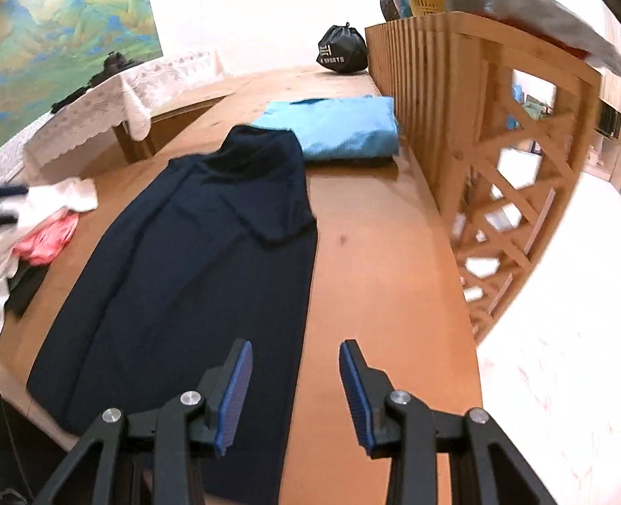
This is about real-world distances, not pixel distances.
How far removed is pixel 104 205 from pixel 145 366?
53.4cm

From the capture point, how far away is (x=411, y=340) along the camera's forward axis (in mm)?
233

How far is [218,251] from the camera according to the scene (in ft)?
1.142

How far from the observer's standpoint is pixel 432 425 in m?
0.063

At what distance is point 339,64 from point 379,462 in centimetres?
155.1

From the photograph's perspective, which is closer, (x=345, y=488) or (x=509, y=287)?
(x=345, y=488)

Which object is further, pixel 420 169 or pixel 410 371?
pixel 420 169

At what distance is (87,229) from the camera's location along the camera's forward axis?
490mm

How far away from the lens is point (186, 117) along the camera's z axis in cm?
117.4

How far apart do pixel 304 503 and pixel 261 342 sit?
0.154 m

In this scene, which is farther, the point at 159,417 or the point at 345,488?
the point at 345,488

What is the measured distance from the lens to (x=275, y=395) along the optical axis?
0.693 feet

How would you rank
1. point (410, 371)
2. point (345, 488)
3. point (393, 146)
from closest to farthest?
1. point (345, 488)
2. point (410, 371)
3. point (393, 146)

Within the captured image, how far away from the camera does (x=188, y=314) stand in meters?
0.280

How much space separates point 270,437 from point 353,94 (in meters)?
1.020

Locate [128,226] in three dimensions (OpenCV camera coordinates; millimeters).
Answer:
(-337, -56, 432)

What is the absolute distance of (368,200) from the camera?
38.8cm

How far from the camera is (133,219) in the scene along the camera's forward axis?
444 millimetres

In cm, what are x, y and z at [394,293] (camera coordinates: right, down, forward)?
(8.6, 4.1, 27.2)

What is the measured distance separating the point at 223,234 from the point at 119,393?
0.250 metres

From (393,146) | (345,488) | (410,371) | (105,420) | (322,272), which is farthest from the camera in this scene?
(393,146)

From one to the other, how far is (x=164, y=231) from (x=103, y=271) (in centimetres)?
12.5

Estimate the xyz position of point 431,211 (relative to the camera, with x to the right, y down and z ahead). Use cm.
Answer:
(17.1, -6.0, 35.9)
